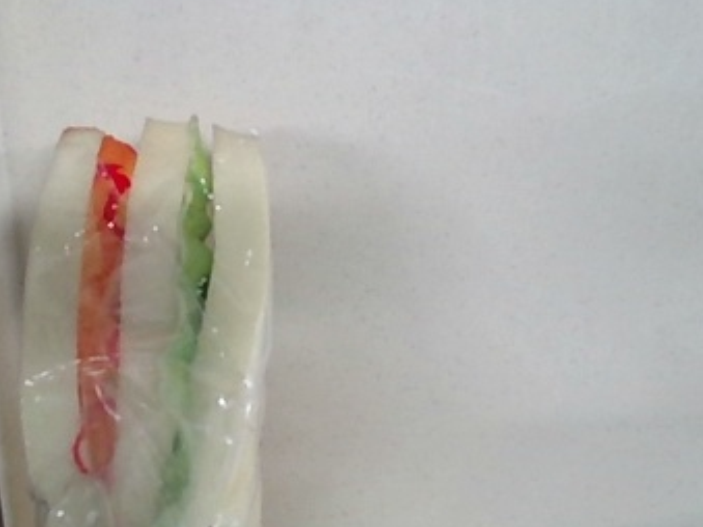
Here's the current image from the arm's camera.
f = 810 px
<question>Where in the image do you see the sandwich, and how far from the camera (in inches)?</question>
<answer>column 139, row 353, 5.2 inches</answer>
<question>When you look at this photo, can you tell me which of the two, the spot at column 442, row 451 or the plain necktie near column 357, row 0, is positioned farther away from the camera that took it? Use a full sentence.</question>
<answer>I don't see the plain necktie anywhere in the frame.</answer>
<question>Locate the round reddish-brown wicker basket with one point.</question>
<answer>I don't see any round reddish-brown wicker basket in this image.</answer>
